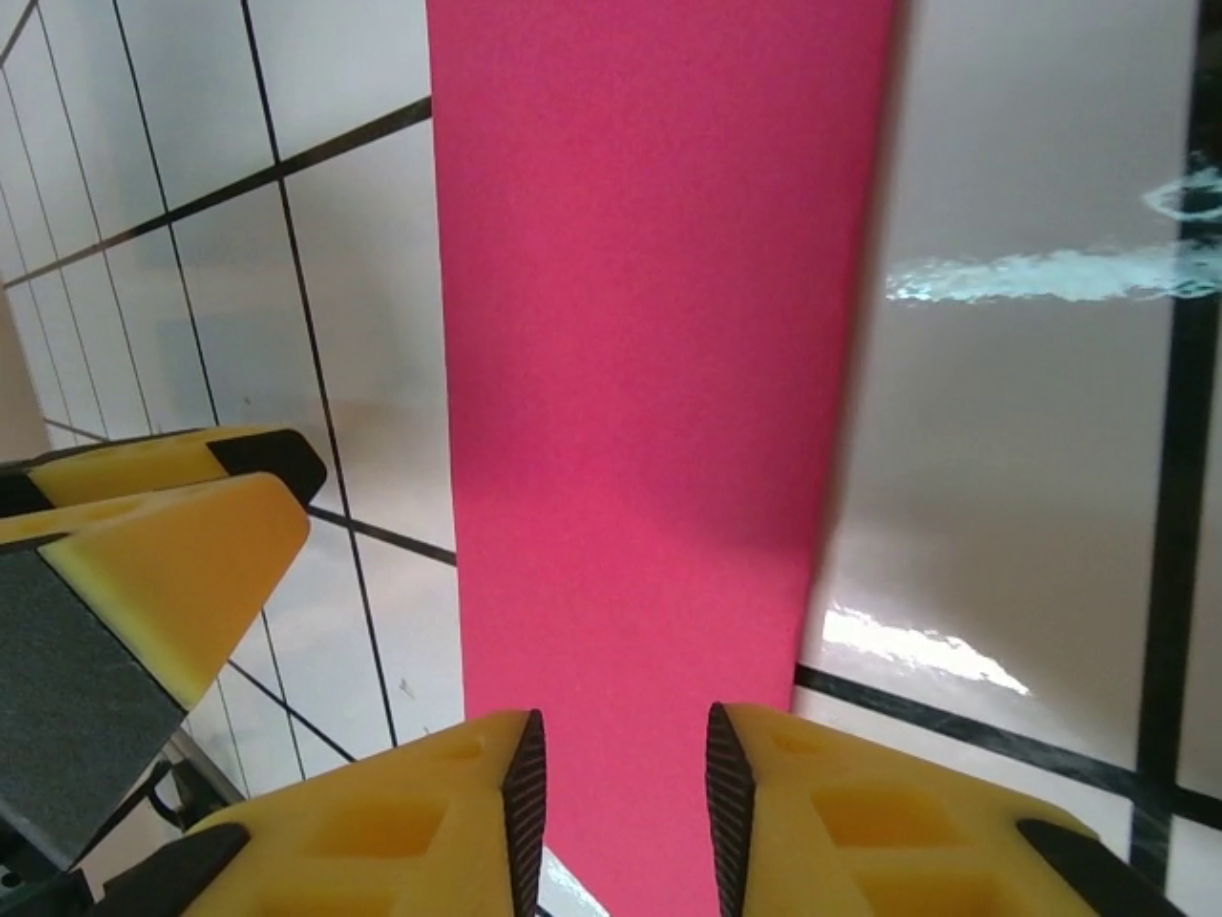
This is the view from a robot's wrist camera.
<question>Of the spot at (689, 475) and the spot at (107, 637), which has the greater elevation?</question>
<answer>The one that's higher is the spot at (107, 637).</answer>
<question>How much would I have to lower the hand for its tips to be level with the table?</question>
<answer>To bring its tips level with the table, the hand must descend 1.5 inches.</answer>
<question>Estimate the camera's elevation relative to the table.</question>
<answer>The camera is 3.7 inches above the table.</answer>
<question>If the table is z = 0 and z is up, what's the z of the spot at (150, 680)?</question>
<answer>Relative to the table, the height of the spot at (150, 680) is 2.8 inches.</answer>
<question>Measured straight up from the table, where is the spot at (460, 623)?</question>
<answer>The spot at (460, 623) is 0.0 inches above the table.</answer>
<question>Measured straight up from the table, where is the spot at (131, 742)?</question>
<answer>The spot at (131, 742) is 3.0 inches above the table.</answer>
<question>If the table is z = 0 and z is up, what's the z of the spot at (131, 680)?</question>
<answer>Relative to the table, the height of the spot at (131, 680) is 2.9 inches.</answer>
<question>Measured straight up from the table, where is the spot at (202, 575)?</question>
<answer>Relative to the table, the height of the spot at (202, 575) is 2.4 inches.</answer>
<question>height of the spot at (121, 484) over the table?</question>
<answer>Measured up from the table, the spot at (121, 484) is at 2.2 inches.</answer>
